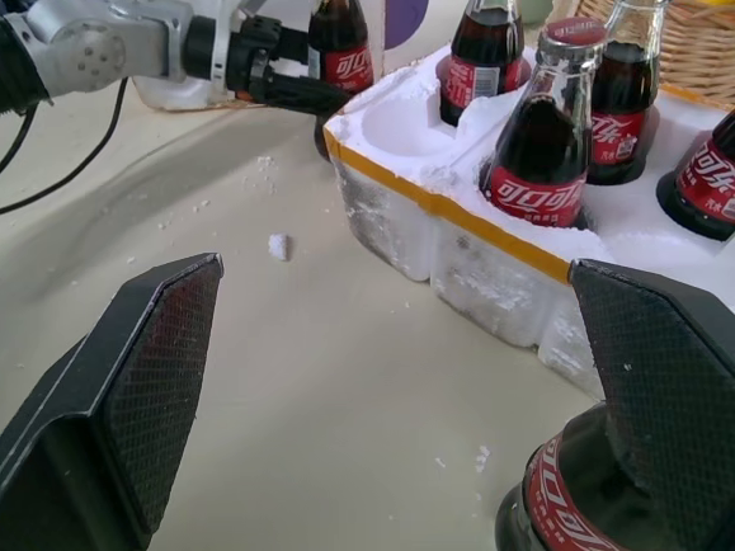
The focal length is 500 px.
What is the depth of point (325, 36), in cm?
37.2
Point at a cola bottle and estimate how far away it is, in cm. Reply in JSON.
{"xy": [488, 42], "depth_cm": 31.8}
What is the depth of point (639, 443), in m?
0.077
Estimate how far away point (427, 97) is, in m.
0.347
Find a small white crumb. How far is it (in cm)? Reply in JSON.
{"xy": [279, 240], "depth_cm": 39.6}
